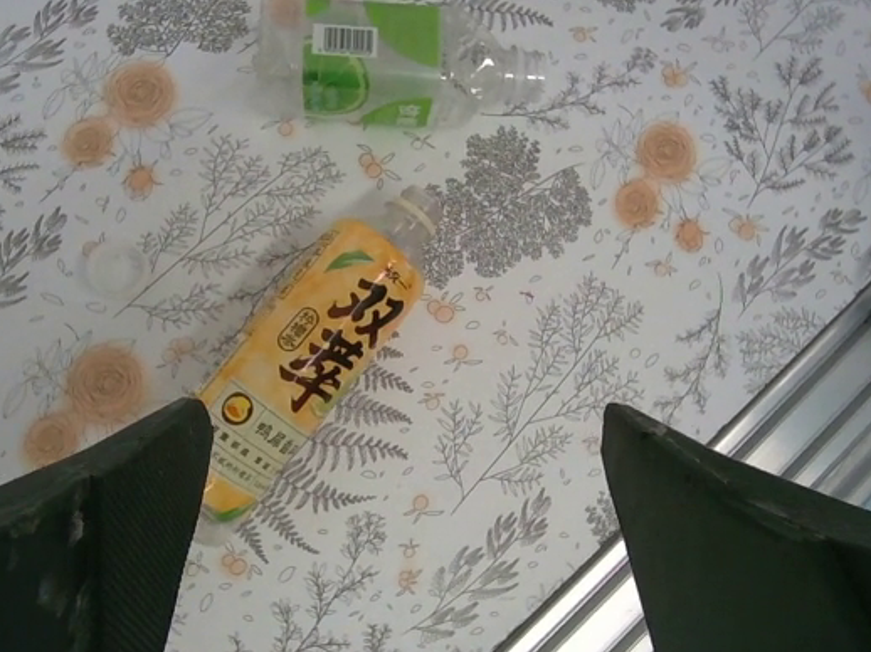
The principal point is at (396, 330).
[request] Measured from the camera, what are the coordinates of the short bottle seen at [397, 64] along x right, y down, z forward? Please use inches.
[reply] (0.0, -5.5, 13.7)
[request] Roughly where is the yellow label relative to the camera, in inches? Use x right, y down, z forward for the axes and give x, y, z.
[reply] (-1.0, -0.6, 12.7)
